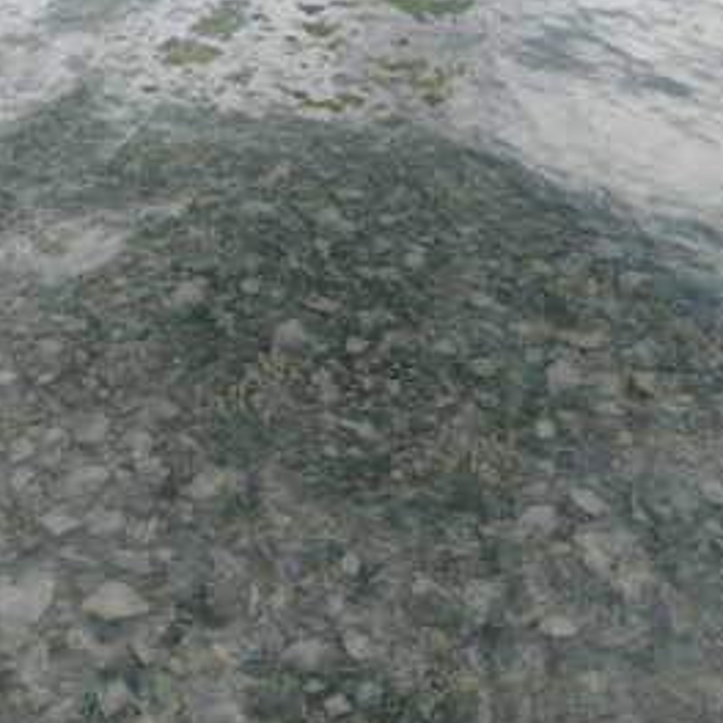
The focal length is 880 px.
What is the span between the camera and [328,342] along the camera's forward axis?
528 centimetres

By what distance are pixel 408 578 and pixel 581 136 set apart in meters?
4.12

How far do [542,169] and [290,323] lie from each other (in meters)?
2.48

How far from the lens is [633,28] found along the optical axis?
27.2 ft

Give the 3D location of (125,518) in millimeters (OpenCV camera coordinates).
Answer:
(-1204, 781, 4320)

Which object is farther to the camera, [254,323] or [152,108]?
[152,108]

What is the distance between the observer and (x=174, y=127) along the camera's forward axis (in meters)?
6.92

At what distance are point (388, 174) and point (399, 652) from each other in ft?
12.4

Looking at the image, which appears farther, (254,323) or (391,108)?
(391,108)

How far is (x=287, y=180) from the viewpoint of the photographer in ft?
21.4

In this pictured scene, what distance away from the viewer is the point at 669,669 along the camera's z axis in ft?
12.9

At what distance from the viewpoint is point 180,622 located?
3940 millimetres

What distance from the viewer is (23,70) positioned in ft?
25.5

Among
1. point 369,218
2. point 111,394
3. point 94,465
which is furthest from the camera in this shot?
point 369,218

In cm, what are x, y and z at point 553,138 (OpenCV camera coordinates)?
(143, -172, 695)

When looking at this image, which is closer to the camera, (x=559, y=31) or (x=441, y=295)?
(x=441, y=295)

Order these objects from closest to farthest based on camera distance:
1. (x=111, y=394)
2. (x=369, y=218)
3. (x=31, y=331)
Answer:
(x=111, y=394)
(x=31, y=331)
(x=369, y=218)

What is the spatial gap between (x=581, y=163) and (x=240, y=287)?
2805 millimetres

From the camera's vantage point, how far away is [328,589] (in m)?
4.10

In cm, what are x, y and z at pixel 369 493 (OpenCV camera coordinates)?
(2, 66, 451)

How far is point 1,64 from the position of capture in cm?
783

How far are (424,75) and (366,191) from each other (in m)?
1.94

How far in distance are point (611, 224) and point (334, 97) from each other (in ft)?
8.72
